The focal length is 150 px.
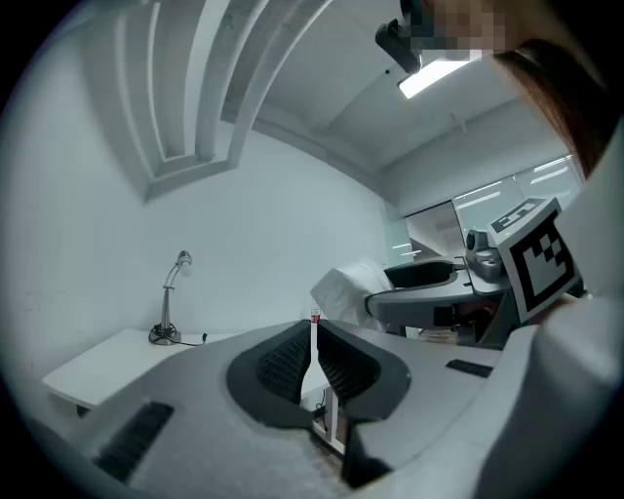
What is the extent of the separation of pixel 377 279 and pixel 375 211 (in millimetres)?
2017

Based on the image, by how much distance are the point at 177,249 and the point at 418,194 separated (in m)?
3.229

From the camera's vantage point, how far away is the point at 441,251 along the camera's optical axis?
462.1 cm

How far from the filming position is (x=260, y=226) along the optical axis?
97.3 cm

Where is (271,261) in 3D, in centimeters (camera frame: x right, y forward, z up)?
(-28.2, 96.5, -8.6)

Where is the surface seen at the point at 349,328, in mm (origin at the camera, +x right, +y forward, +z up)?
(23, 87, -52)

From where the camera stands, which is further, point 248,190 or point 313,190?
point 313,190

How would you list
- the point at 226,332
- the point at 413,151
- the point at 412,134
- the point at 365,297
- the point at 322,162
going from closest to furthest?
the point at 365,297 < the point at 226,332 < the point at 322,162 < the point at 412,134 < the point at 413,151

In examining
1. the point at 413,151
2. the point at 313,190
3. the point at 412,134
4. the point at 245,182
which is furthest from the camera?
the point at 413,151

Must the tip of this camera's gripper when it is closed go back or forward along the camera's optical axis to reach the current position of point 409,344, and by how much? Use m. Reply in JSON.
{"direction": "back", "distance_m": 0.051}

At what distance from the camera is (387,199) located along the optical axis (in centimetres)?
246.9

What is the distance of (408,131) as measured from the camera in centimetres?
185.5

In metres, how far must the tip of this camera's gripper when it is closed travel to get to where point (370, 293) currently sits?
0.053

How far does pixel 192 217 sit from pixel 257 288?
59.7 centimetres

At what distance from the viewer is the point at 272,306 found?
35.47 inches

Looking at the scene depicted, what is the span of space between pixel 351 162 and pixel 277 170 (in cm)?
154.1

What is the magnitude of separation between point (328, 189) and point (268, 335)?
153.9 centimetres

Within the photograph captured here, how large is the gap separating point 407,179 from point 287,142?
2.292 metres

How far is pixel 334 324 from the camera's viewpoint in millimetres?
96

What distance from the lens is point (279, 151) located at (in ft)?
3.954

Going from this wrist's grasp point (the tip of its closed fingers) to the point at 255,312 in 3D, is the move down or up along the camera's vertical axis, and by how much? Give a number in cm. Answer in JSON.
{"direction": "down", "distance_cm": 33.9}

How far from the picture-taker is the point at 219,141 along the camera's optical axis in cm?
89.4

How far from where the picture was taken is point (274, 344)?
0.067 metres

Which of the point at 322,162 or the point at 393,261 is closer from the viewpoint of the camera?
the point at 322,162

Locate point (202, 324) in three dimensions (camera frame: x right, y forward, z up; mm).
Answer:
(-614, 647, -416)

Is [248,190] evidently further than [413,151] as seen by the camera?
No

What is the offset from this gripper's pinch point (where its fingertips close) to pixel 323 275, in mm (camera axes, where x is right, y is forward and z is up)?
(71, 1074, -163)
